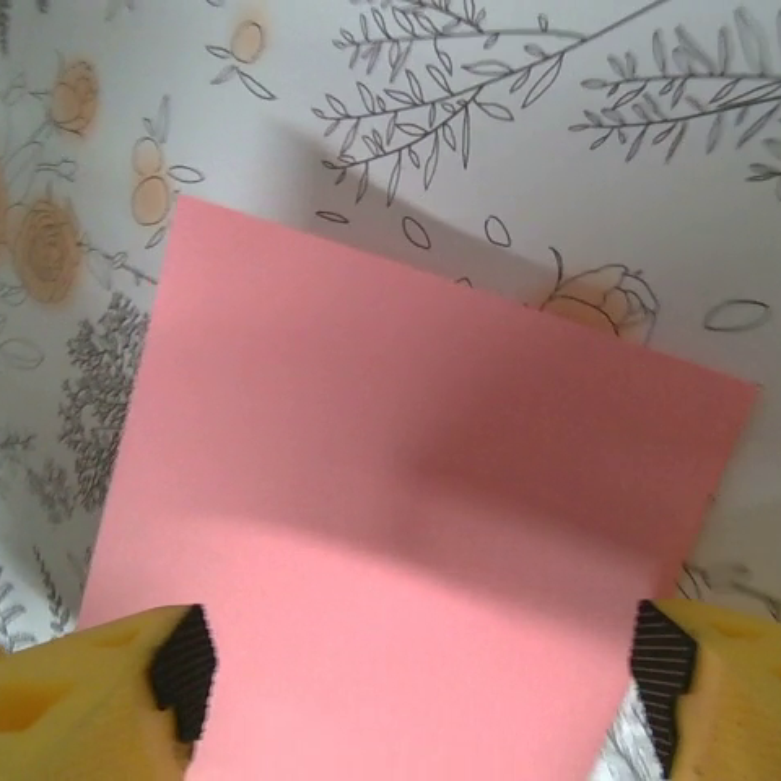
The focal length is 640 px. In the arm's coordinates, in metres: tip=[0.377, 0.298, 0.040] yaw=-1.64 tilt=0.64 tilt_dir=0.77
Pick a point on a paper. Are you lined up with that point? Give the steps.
Paper: at (412, 488)
Going straight down, the gripper lands at: (464, 600)
Error right in the image ≈ -0.008 m
Error up in the image ≈ 0.019 m
Image right, in the arm's axes = (cos(yaw), sin(yaw)) = (cos(-1.64), sin(-1.64)) = (-0.069, -0.998)
Image up, in the arm's axes = (-sin(yaw), cos(yaw)) = (0.998, -0.069)
Move = error right × image right + error up × image up = -0.008 × (-0.069, -0.998) + 0.019 × (0.998, -0.069) = (0.020, 0.007) m
Target = tip + move = (0.377, 0.298) + (0.020, 0.007) = (0.397, 0.305) m
Distance to move = √(0.020² + 0.007²) = 0.021 m
Lined up (within 0.02 m)? 0.021 ≥ 0.02, so no
